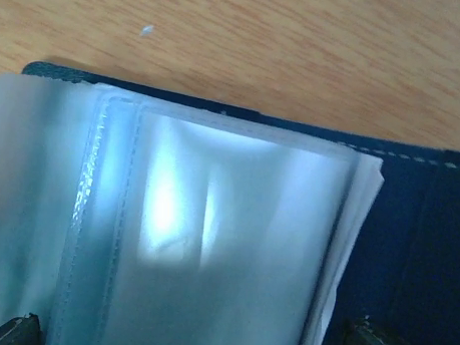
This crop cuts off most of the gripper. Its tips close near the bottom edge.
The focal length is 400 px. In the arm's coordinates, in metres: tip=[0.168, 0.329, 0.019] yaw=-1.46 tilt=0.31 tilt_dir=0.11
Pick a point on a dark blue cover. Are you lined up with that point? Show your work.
Dark blue cover: at (428, 273)
Spot straight below the gripper: (191, 339)
Error right in the picture ≈ 0.060 m
Error up in the picture ≈ 0.014 m
Picture right, in the arm's axes = (cos(yaw), sin(yaw)) = (cos(-1.46), sin(-1.46)) = (0.111, -0.994)
Picture up, in the arm's axes = (-sin(yaw), cos(yaw)) = (0.994, 0.111)
Move = error right · picture right + error up · picture up = 0.060 · (0.111, -0.994) + 0.014 · (0.994, 0.111) = (0.021, -0.058) m
New position = tip + move = (0.168, 0.329) + (0.021, -0.058) = (0.189, 0.271) m
Length of the move = √(0.021² + (-0.058)²) = 0.062 m
Lined up (within 0.02 m)? 0.062 ≥ 0.02, so no
